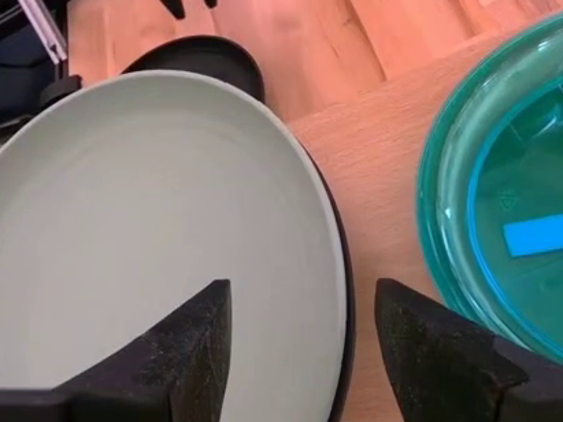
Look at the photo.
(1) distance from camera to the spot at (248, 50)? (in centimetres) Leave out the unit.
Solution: 44.6
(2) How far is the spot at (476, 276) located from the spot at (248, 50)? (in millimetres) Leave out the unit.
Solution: 360
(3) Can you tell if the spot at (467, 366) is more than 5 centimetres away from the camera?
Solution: yes
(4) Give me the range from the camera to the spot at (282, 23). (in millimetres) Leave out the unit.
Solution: 445
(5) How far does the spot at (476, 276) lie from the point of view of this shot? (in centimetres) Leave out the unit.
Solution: 15.3
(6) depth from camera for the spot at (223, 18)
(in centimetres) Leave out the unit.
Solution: 47.5
